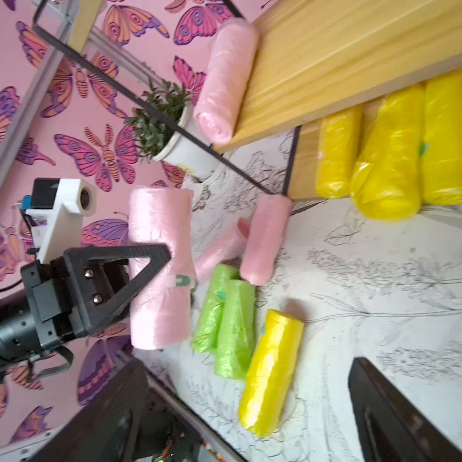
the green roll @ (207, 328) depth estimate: 43.5 centimeters
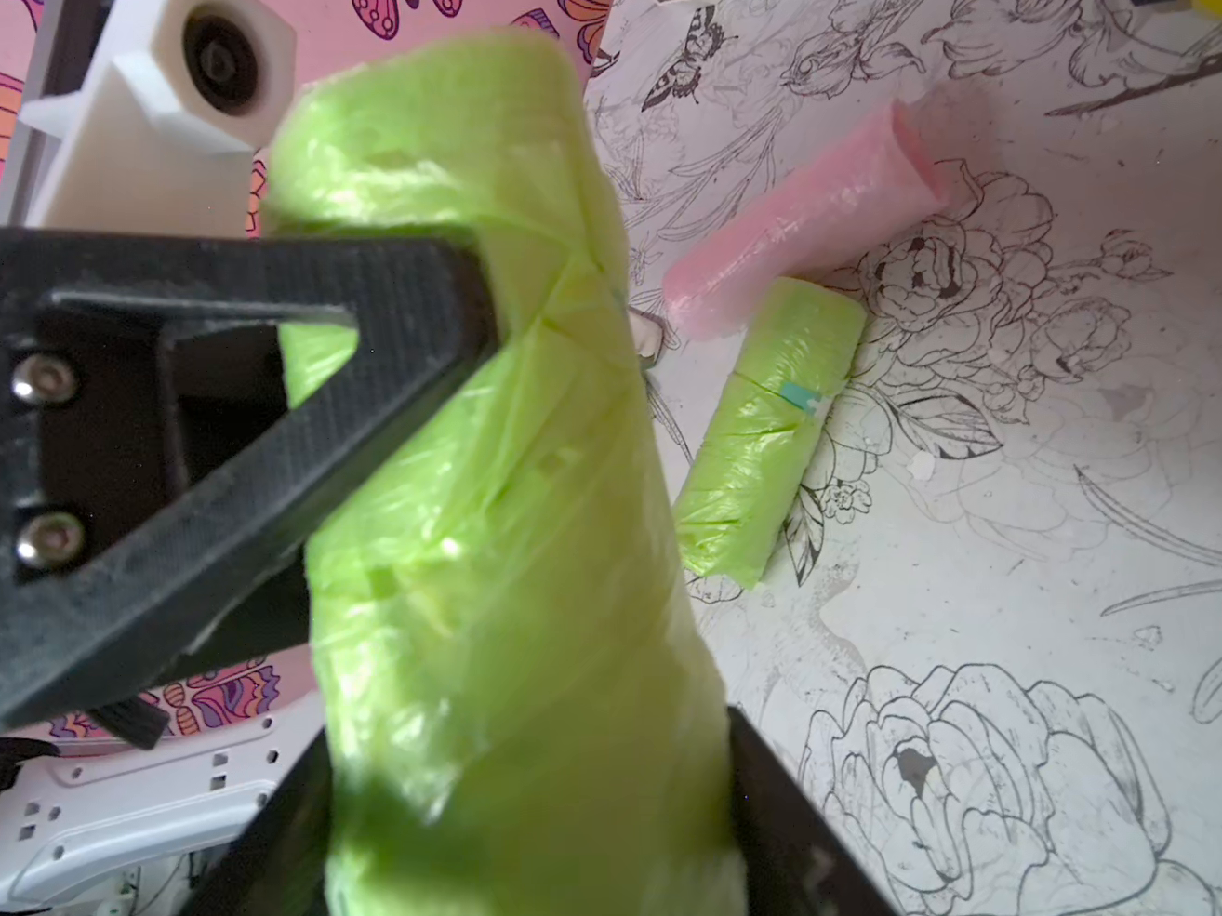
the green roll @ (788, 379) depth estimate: 29.2 centimeters
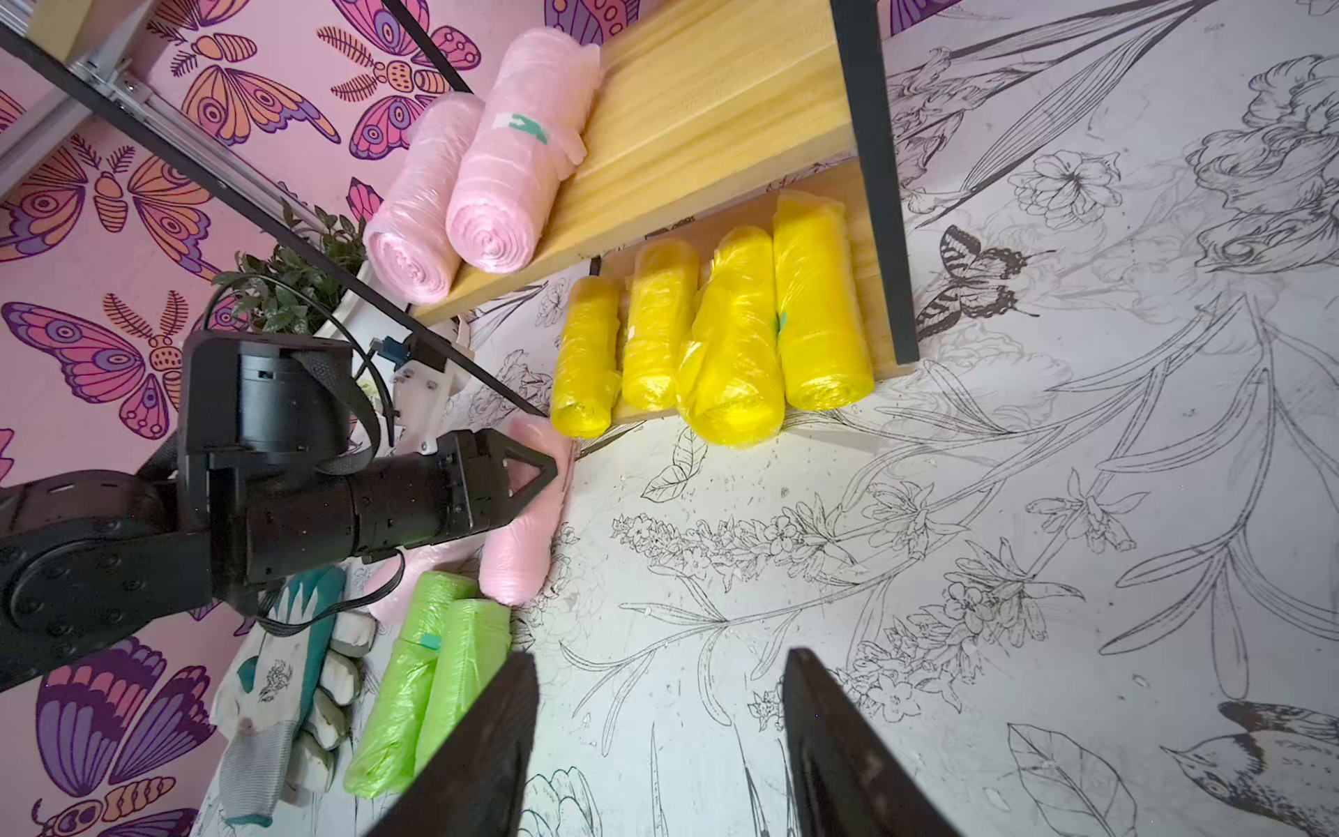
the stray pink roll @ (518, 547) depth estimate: 36.3 centimeters
